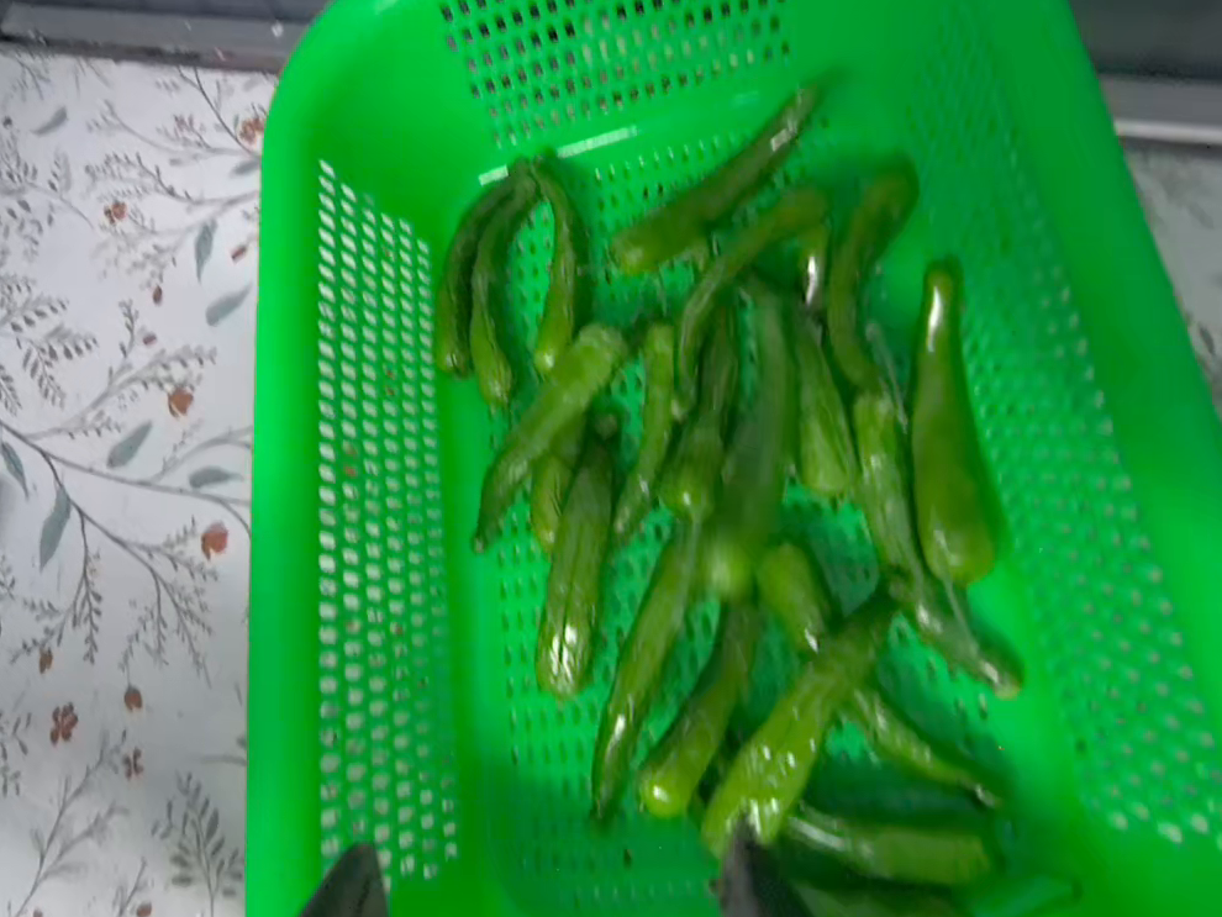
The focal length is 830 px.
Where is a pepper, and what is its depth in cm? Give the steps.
Position in the image: (678, 226)
Opposite edges: (618, 270), (808, 119)
Span in pixels = √((808 − 618)² + (270 − 119)²) = 243 px
True span ≈ 9.5 cm
Distance from the camera = focal length × true span ÷ span in pixels = 830 × 9.5 ÷ 243 = 32.4 cm
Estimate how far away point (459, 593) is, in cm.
33.3
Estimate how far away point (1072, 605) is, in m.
0.24
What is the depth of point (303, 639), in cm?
26.0
